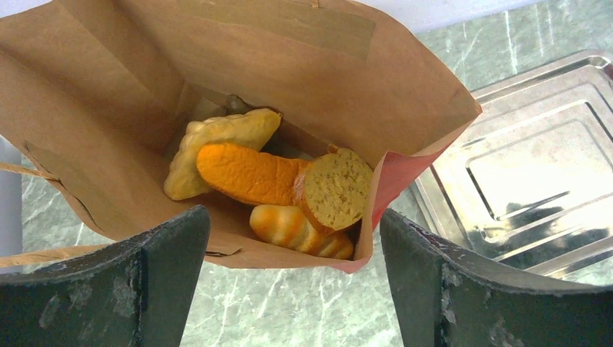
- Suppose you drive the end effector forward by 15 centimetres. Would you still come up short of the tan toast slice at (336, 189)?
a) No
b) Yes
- a
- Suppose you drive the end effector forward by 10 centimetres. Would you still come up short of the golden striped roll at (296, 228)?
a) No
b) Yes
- a
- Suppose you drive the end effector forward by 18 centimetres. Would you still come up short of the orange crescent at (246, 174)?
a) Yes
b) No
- b
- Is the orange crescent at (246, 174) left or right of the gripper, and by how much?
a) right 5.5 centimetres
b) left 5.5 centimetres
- b
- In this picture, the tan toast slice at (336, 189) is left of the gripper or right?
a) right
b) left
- a
